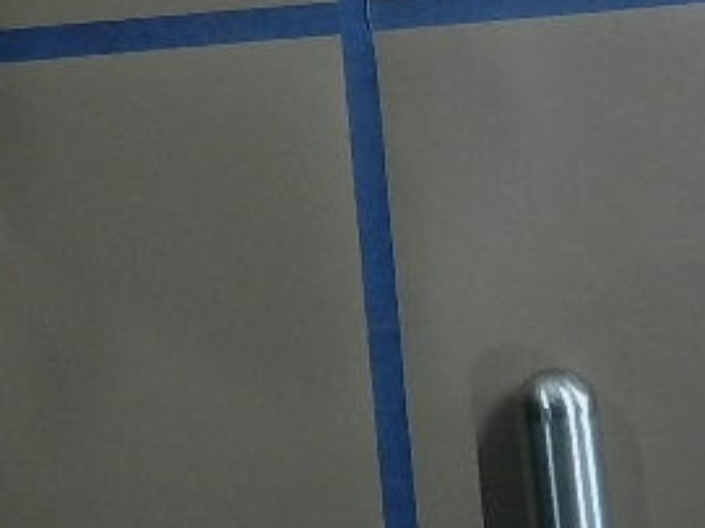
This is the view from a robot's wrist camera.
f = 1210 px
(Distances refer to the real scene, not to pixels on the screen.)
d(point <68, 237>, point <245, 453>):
8.2 centimeters
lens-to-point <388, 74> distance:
35.6 centimeters
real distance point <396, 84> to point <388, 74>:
0.4 centimeters
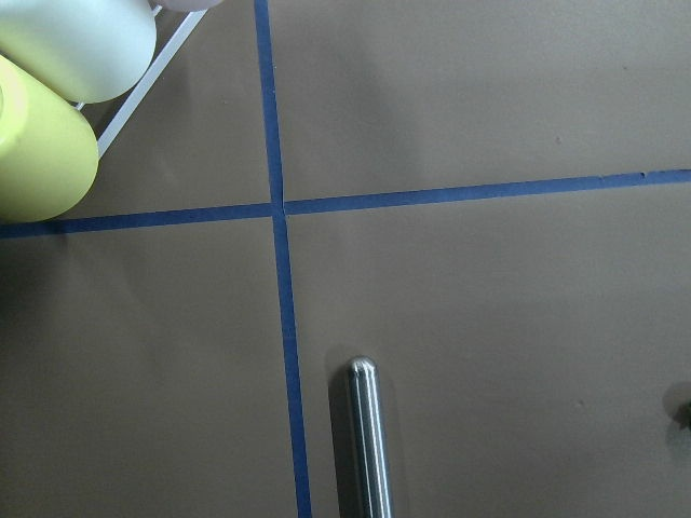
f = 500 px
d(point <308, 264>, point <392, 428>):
13.2 centimeters
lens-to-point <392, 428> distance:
36.1 centimeters
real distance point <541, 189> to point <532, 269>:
5.8 centimeters
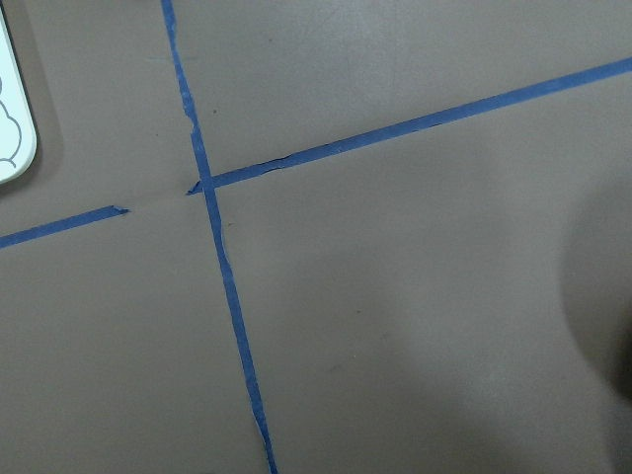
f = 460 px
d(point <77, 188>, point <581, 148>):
41.2 centimeters
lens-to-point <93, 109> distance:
39.9 centimeters
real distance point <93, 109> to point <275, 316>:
24.1 centimeters
